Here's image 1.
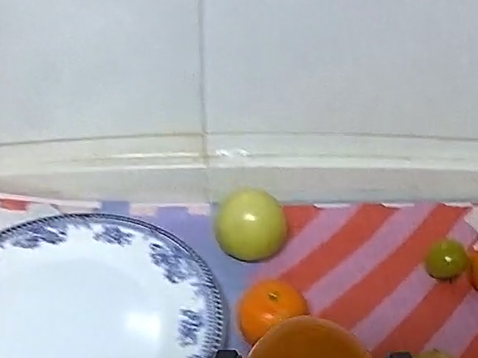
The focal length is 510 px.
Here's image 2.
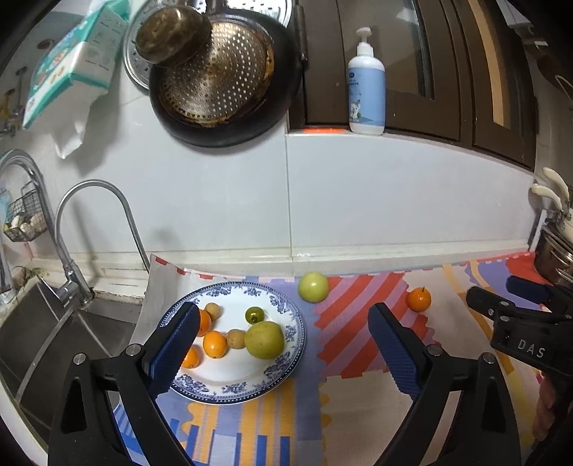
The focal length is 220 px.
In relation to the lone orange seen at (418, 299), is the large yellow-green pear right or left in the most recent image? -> Left.
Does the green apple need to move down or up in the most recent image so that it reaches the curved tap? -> Up.
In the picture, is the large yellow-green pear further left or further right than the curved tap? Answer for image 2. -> Right.
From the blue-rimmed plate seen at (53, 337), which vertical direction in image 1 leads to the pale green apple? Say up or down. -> Up.
